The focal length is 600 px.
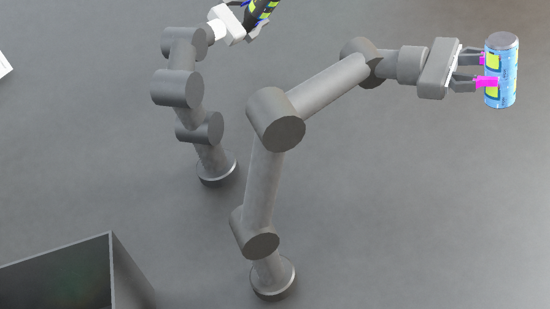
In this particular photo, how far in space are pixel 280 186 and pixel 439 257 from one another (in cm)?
39.2

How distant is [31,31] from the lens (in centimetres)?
208.6

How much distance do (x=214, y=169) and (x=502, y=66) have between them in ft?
2.204

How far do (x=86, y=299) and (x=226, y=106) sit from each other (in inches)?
24.47

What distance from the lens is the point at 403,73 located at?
1092mm

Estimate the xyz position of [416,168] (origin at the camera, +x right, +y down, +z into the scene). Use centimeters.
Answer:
(31.1, 3.2, 132.7)

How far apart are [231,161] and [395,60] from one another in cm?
48.8

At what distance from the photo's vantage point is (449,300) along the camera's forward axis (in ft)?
3.635

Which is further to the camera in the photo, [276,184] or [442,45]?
[442,45]

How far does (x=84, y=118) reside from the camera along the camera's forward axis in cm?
169.9

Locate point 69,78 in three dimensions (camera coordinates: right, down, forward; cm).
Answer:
(-62.9, -23.2, 184.6)

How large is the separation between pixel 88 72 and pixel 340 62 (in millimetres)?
1036

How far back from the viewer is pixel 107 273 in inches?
46.49

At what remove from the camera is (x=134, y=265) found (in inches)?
46.24

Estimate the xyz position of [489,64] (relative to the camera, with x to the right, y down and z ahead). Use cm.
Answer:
(36.4, -15.3, 102.4)

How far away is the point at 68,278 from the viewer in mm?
1165

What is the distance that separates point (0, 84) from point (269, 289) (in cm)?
123.3

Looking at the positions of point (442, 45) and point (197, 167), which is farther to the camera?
point (197, 167)

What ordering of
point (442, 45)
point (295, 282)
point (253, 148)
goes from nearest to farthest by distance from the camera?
point (253, 148)
point (442, 45)
point (295, 282)

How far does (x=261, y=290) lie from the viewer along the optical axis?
1166 mm

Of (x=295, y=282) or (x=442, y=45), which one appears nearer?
(x=442, y=45)

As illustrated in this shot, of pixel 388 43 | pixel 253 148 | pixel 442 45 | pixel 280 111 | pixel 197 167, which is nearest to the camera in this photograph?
pixel 280 111

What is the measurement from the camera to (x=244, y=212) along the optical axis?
1.032 meters
